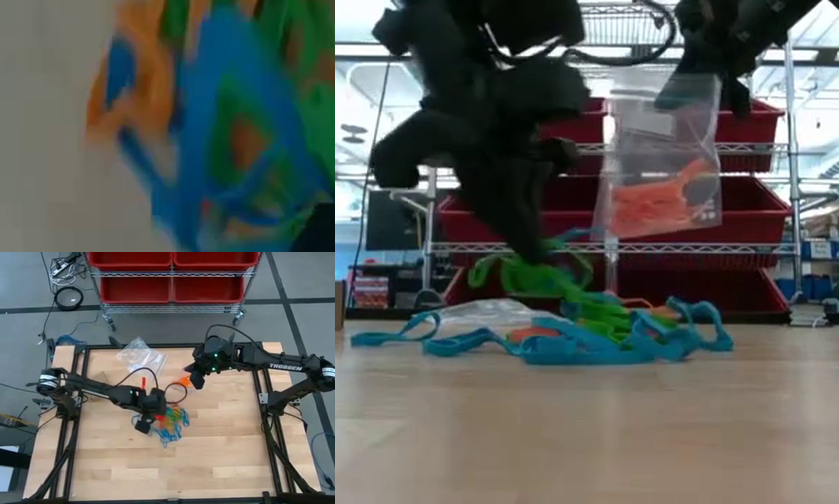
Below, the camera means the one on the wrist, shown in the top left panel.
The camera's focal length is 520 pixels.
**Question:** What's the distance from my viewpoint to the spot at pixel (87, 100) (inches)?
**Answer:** 8.2 inches

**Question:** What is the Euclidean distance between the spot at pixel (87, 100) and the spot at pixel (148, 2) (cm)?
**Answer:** 4.5 centimetres

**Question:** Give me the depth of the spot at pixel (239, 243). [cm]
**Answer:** 17.2 centimetres

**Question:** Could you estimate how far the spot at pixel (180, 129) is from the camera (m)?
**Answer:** 0.181 metres

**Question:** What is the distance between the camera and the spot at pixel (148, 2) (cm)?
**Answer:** 18.8 centimetres

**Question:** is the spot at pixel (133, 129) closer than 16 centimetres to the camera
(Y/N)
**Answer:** N

